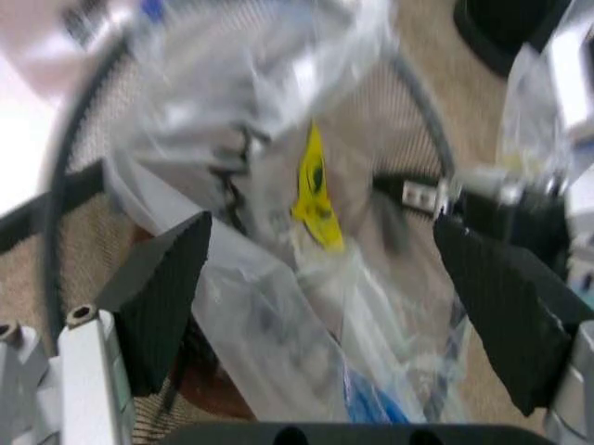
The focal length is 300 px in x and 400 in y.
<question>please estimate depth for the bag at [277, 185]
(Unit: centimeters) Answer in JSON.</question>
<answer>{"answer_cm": 22.1}</answer>
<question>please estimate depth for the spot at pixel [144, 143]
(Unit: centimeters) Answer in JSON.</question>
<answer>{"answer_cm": 16.8}</answer>
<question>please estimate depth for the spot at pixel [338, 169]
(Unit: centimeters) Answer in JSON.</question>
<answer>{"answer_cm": 24.9}</answer>
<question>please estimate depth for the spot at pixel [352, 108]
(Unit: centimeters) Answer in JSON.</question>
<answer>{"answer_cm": 23.1}</answer>
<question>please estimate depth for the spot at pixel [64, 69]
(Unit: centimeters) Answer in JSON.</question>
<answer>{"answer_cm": 30.3}</answer>
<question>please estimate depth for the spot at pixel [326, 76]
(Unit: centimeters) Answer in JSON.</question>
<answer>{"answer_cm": 18.1}</answer>
